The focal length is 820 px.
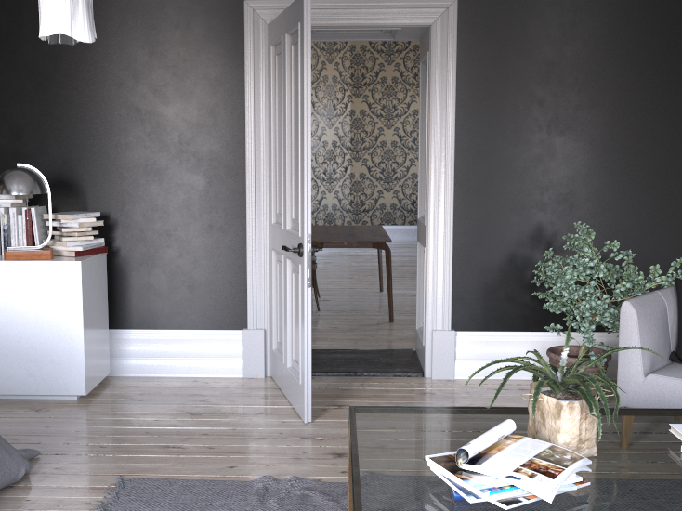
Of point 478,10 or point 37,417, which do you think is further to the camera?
point 478,10

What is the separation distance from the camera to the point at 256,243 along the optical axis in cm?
558

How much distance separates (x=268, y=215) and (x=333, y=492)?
2.35 m

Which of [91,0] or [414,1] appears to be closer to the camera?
[91,0]

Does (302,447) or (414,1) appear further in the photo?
(414,1)

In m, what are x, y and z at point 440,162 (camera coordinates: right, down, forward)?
(0.66, -0.62, 5.53)

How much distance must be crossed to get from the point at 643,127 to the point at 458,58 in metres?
1.30

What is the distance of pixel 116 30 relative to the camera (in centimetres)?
542

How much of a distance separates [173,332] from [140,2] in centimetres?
222

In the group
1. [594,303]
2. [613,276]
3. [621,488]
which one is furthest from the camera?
[613,276]

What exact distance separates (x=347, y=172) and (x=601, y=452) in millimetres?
12070

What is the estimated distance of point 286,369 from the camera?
5.13 metres

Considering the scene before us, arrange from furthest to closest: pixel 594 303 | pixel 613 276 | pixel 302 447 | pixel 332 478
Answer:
pixel 613 276, pixel 594 303, pixel 302 447, pixel 332 478

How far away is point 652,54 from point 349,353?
2953 millimetres

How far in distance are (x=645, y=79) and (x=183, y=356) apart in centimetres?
360

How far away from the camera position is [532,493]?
2.22 metres

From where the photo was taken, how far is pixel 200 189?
555 cm

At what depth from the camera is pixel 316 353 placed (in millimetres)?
6269

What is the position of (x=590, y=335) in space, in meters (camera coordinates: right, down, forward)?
(1.42, 0.46, 4.75)

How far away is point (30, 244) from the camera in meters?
5.23

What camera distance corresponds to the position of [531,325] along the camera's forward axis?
567 cm

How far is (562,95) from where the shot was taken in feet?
18.0

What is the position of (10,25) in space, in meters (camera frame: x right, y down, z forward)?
(-2.20, -1.53, 5.42)
